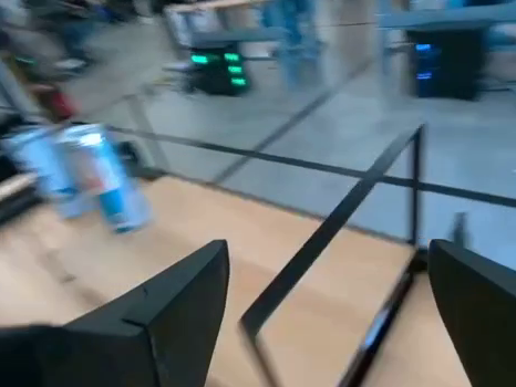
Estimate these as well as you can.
Prompt: Which way is the silver-and-blue canned beverage at (109, 186) from the fingertips, left or right, and how far, in cm?
Response: 22.7 cm to the left.

Prompt: After a 12 cm push forward along its pointing axis, is the end effector still shy of the silver-and-blue canned beverage at (109, 186)?
Response: Yes.

